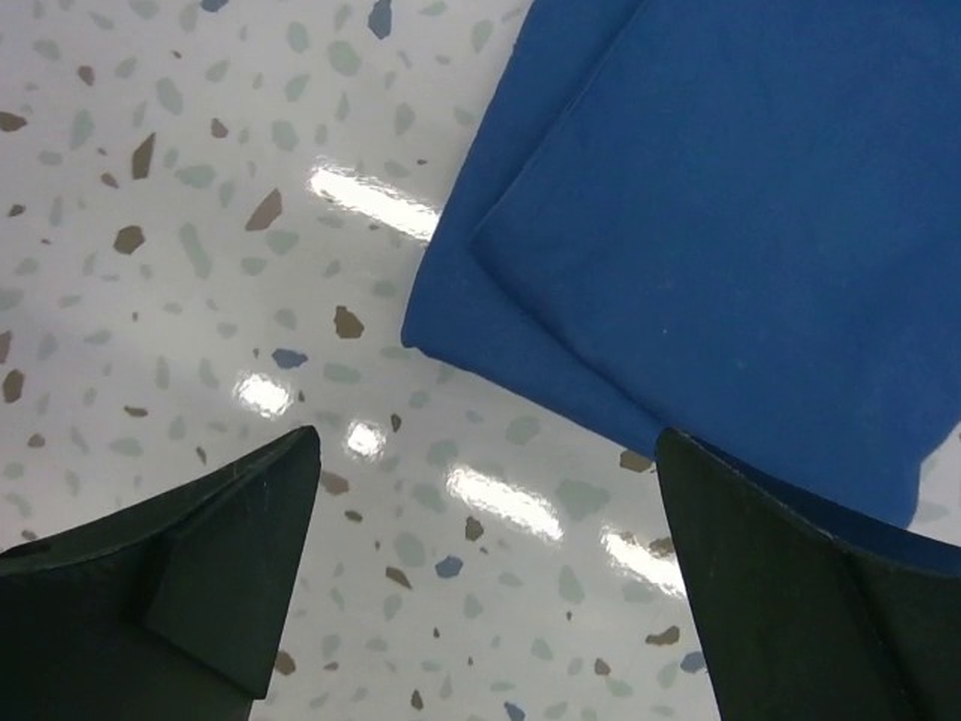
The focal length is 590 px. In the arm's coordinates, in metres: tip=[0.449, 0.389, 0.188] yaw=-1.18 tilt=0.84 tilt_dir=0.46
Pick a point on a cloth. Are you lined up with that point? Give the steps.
Cloth: pixel (698, 239)
Going straight down, the gripper lands at: (511, 395)
Gap right in the image ≈ 0.080 m
Gap up in the image ≈ 0.069 m
Image right, in the arm's axes = (cos(yaw), sin(yaw)) = (cos(-1.18), sin(-1.18)) = (0.381, -0.925)
Image up, in the arm's axes = (-sin(yaw), cos(yaw)) = (0.925, 0.381)
Move = gap right · image right + gap up · image up = 0.080 · (0.381, -0.925) + 0.069 · (0.925, 0.381) = (0.094, -0.048) m
New position = tip + move = (0.449, 0.389) + (0.094, -0.048) = (0.543, 0.341) m
Length of the move = √(0.094² + (-0.048)²) = 0.106 m
Lined up (within 0.02 m)? 0.106 ≥ 0.02, so no
